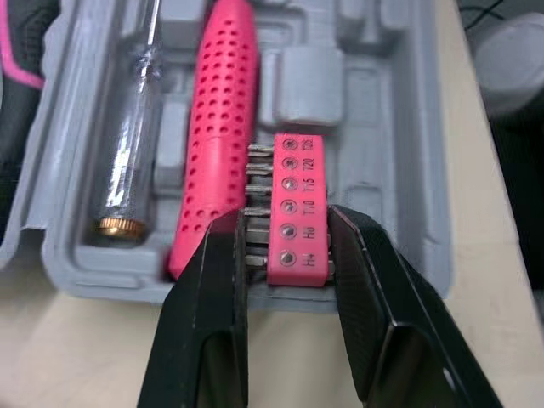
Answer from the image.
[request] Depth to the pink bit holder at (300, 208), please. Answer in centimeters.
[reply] 9.7 cm
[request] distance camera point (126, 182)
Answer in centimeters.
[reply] 10.2 cm
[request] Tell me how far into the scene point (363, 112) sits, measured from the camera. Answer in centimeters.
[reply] 12.6 cm
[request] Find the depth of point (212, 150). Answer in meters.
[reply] 0.102 m
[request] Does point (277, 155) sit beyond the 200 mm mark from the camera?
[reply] no
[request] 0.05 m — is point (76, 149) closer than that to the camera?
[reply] no
